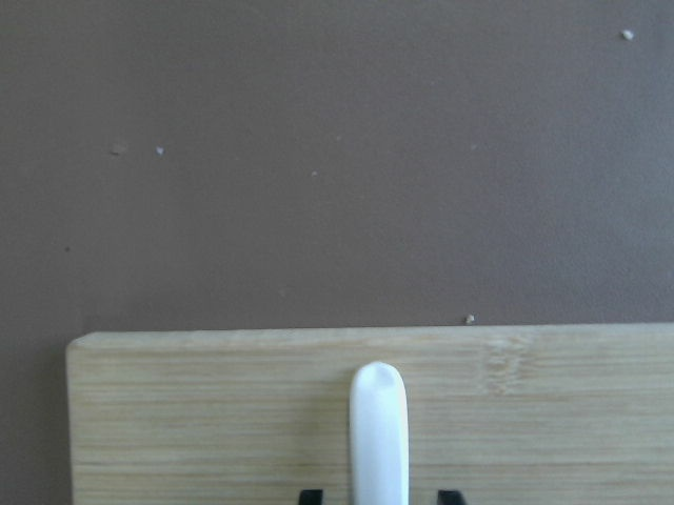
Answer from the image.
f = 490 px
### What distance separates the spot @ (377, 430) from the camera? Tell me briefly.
Around 0.143 m.

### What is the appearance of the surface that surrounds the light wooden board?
Plain brown with small specks

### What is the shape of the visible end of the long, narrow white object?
Rounded

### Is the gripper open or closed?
Open

